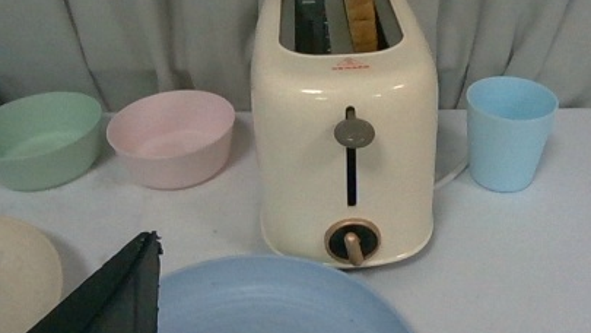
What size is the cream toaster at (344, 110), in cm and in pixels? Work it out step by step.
Real span ≈ 20.4 cm
Edges: (344, 5), (344, 266)
Span in the image = 266 − 5 = 261 px
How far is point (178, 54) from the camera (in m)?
0.590
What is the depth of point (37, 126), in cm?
58.7
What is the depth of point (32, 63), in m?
0.590
